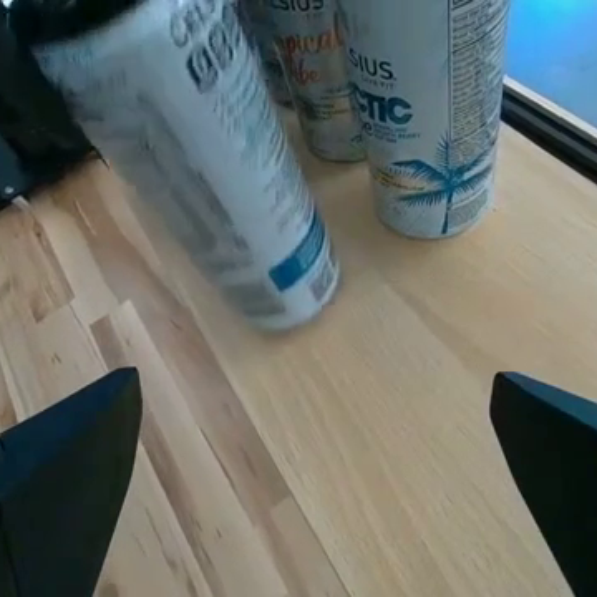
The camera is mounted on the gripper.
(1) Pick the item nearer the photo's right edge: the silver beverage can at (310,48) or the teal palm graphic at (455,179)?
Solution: the teal palm graphic
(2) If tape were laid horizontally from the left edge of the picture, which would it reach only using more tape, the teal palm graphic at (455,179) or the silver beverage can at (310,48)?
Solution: the teal palm graphic
